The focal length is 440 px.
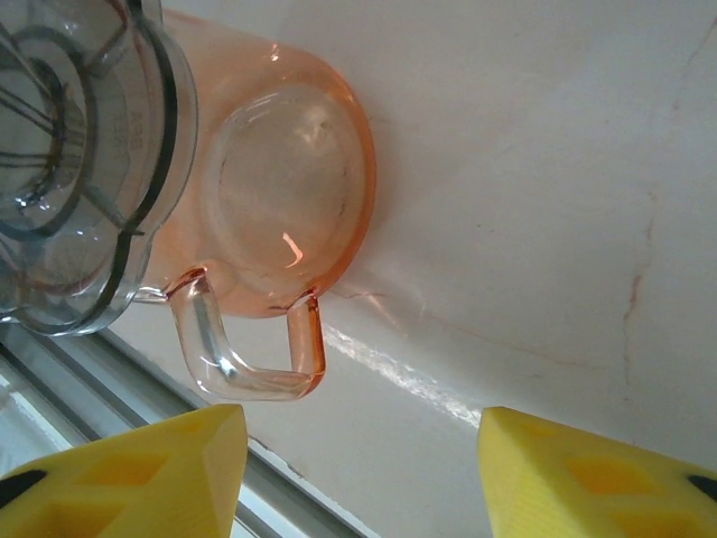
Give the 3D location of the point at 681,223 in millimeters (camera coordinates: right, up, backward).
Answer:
(89, 12, -120)

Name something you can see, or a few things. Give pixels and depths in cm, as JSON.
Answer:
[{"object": "dripper", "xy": [73, 168], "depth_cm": 9.4}, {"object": "pink jug", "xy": [286, 191], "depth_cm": 18.2}]

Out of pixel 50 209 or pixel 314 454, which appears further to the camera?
pixel 314 454

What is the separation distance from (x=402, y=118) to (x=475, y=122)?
0.027 m

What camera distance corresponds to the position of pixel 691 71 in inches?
4.65

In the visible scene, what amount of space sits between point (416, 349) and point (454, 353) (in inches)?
0.54

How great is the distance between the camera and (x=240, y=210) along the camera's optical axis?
7.59 inches

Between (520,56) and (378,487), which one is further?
(378,487)

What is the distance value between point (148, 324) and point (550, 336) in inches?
7.48

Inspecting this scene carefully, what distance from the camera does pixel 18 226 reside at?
10.0 cm

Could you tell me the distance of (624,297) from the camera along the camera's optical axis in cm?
12.6

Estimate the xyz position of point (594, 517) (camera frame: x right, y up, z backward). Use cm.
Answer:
(3.0, -3.1, -5.4)

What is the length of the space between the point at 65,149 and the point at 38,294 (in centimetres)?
3.3

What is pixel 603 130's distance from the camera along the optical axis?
12.8 centimetres

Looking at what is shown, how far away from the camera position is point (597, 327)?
0.426ft

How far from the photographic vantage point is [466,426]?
14.9 cm

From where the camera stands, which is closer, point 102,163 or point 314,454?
point 102,163

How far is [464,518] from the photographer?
150 millimetres
